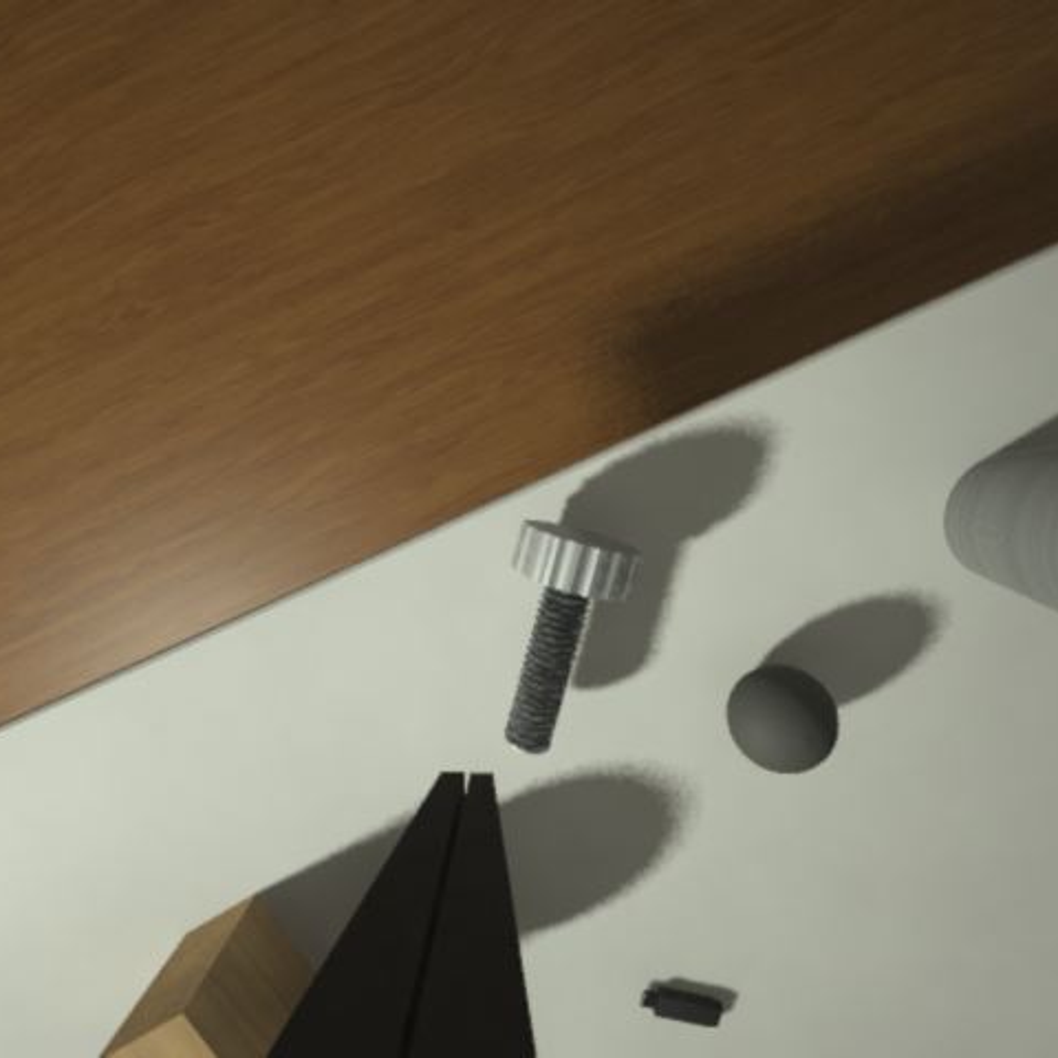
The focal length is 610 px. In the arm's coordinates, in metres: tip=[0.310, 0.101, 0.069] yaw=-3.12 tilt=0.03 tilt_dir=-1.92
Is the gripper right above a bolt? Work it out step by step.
Bolt: at (560, 618)
Spot straight below the gripper: (506, 581)
Gap right in the image ≈ 0.022 m
Gap up in the image ≈ -0.006 m
Image right, in the arm's axes = (cos(yaw), sin(yaw)) = (cos(-3.12), sin(-3.12)) = (-1.000, -0.022)
Image up, in the arm's axes = (-sin(yaw), cos(yaw)) = (0.022, -1.000)
Move = gap right × image right + gap up × image up = 0.022 × (-1.000, -0.022) + (-0.006) × (0.022, -1.000) = (-0.022, 0.006) m
New position = tip + move = (0.310, 0.101) + (-0.022, 0.006) = (0.288, 0.107) m
Length of the move = √((-0.022)² + 0.006²) = 0.023 m
Lined up (within 0.02 m)? 0.023 ≥ 0.02, so no
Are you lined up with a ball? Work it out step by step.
Ball: at (783, 719)
Spot straight below the gripper: (506, 581)
Gap right in the image ≈ 0.107 m
Gap up in the image ≈ -0.041 m
Image right, in the arm's axes = (cos(yaw), sin(yaw)) = (cos(-3.12), sin(-3.12)) = (-1.000, -0.022)
Image up, in the arm's axes = (-sin(yaw), cos(yaw)) = (0.022, -1.000)
Move = gap right × image right + gap up × image up = 0.107 × (-1.000, -0.022) + (-0.041) × (0.022, -1.000) = (-0.108, 0.039) m
New position = tip + move = (0.310, 0.101) + (-0.108, 0.039) = (0.202, 0.140) m
Length of the move = √((-0.108)² + 0.039²) = 0.115 m
Lined up (within 0.02 m)? 0.115 ≥ 0.02, so no
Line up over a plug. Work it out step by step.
Plug: at (684, 1006)
Spot straight below the gripper: (506, 581)
Gap right in the image ≈ 0.088 m
Gap up in the image ≈ -0.199 m
Image right, in the arm's axes = (cos(yaw), sin(yaw)) = (cos(-3.12), sin(-3.12)) = (-1.000, -0.022)
Image up, in the arm's axes = (-sin(yaw), cos(yaw)) = (0.022, -1.000)
Move = gap right × image right + gap up × image up = 0.088 × (-1.000, -0.022) + (-0.199) × (0.022, -1.000) = (-0.092, 0.197) m
New position = tip + move = (0.310, 0.101) + (-0.092, 0.197) = (0.218, 0.298) m
Length of the move = √((-0.092)² + 0.197²) = 0.217 m
Already lined up (within 0.02 m)? 0.217 ≥ 0.02, so no
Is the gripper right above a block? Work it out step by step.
Block: at (219, 990)
Spot straight below the gripper: (506, 581)
Gap right in the image ≈ -0.107 m
Gap up in the image ≈ -0.157 m
Image right, in the arm's axes = (cos(yaw), sin(yaw)) = (cos(-3.12), sin(-3.12)) = (-1.000, -0.022)
Image up, in the arm's axes = (-sin(yaw), cos(yaw)) = (0.022, -1.000)
Move = gap right × image right + gap up × image up = -0.107 × (-1.000, -0.022) + (-0.157) × (0.022, -1.000) = (0.104, 0.159) m
New position = tip + move = (0.310, 0.101) + (0.104, 0.159) = (0.414, 0.260) m
Length of the move = √(0.104² + 0.159²) = 0.190 m
Lined up (within 0.02 m)? 0.190 ≥ 0.02, so no
